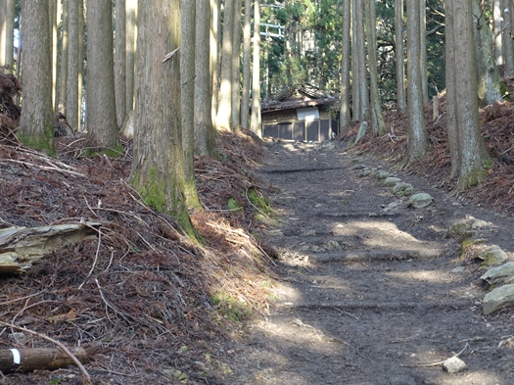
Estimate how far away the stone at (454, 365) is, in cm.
513.3
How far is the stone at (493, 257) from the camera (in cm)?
766.4
